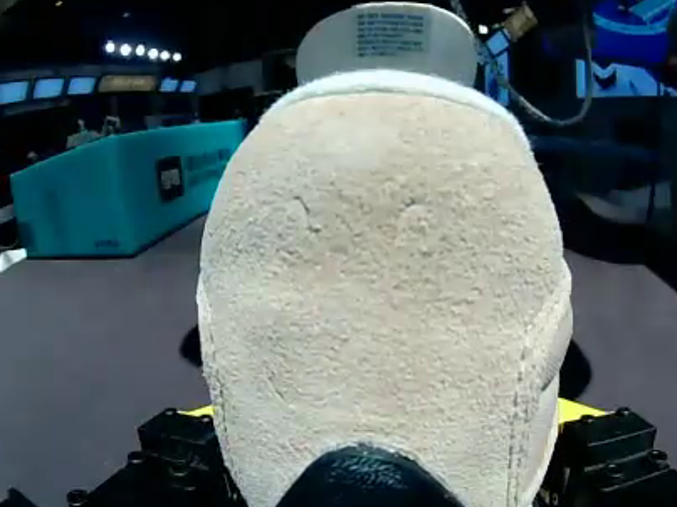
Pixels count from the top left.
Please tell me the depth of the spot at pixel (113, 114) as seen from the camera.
383.4 cm.
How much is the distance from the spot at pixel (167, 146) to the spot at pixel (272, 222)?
45.2 cm.
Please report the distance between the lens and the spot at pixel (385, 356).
5.1 cm.
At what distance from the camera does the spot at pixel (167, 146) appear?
42.4 cm.
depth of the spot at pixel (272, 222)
5.6 cm.
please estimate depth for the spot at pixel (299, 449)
5.3 cm.
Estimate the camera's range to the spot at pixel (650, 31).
77.9 cm.
